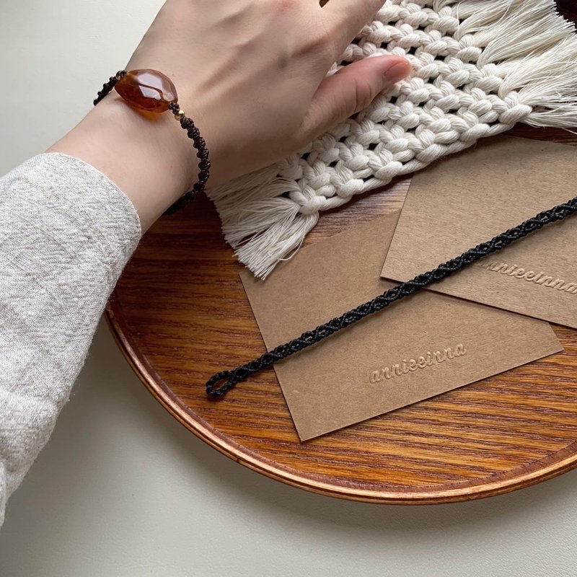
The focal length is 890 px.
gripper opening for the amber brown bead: 1.3 centimeters
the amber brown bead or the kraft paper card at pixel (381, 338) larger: the kraft paper card
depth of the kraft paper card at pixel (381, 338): 29.0 centimeters
